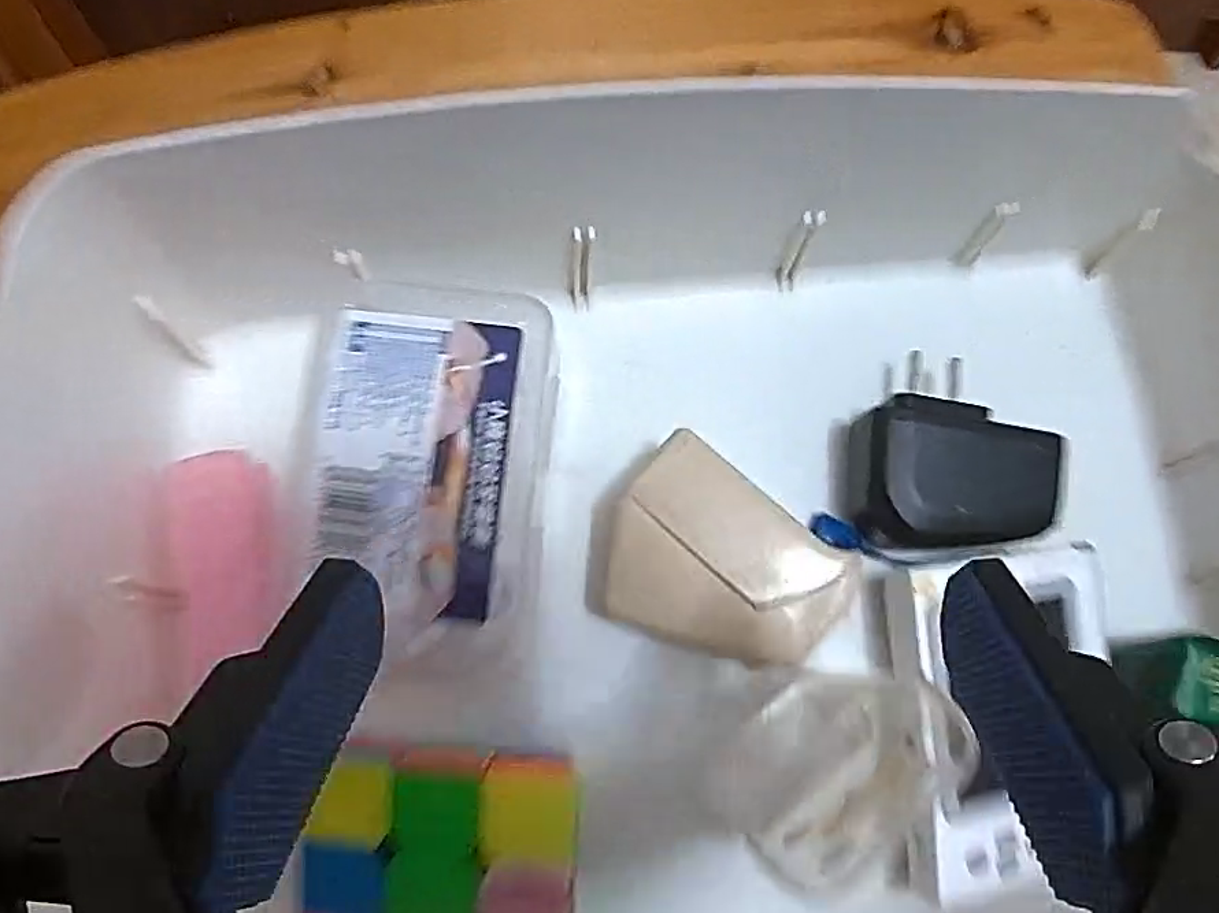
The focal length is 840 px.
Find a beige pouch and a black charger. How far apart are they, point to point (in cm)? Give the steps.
Beige pouch: at (708, 566), depth ≈ 18.6 cm
Black charger: at (944, 472), depth ≈ 20.1 cm
Difference in the image plane ≈ 6.3 cm
Depth difference = 20.1 − 18.6 = 1.5 cm
Straight-line distance = √(difference in the image plane² + depth difference²) = √(6.3² + 1.5²) = 6.5 cm
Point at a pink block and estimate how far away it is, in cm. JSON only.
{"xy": [222, 509], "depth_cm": 18.2}
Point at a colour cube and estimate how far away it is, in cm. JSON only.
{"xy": [434, 899], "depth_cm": 12.9}
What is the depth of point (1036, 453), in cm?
20.6
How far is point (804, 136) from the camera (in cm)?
18.0
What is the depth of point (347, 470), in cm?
17.7
